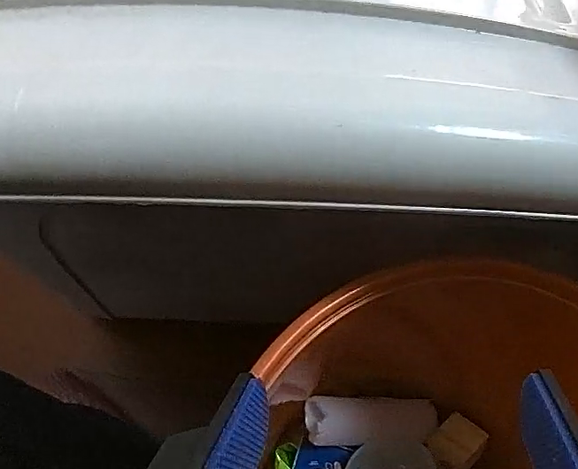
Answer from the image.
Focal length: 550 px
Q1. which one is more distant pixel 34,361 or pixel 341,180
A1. pixel 34,361

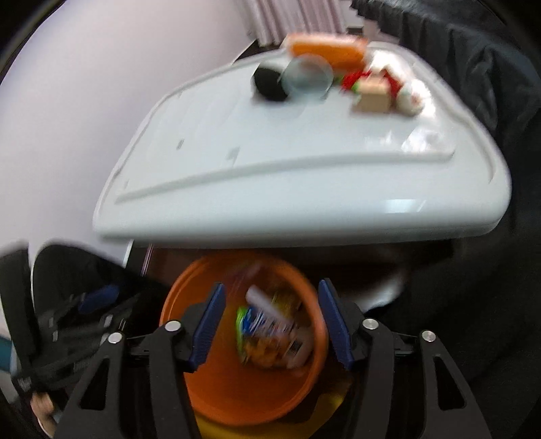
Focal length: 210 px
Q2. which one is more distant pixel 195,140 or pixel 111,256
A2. pixel 111,256

